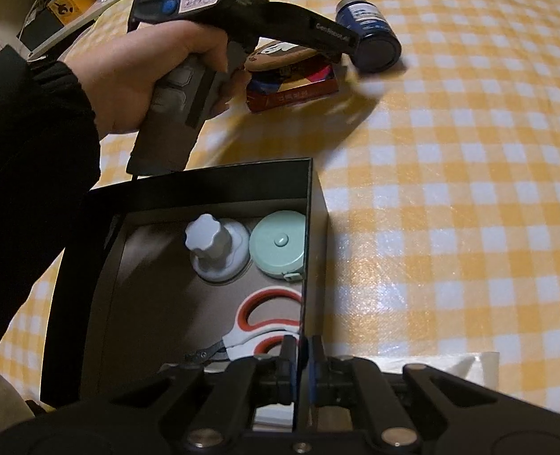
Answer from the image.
Query: How far from the camera would you say pixel x=87, y=25 is?
Result: 61.6 cm.
Query: How far from the camera would you say pixel x=199, y=148 is?
Result: 31.9 cm.
Query: How far from the camera would you say pixel x=528, y=96 is?
Result: 23.8 cm.
Query: How far from the camera would you say pixel x=104, y=308 is?
Result: 25.8 cm.
Query: How far from the camera would you say pixel x=342, y=306 is?
Result: 21.5 cm.
Query: How far from the camera would you say pixel x=289, y=301 is?
Result: 22.5 cm.
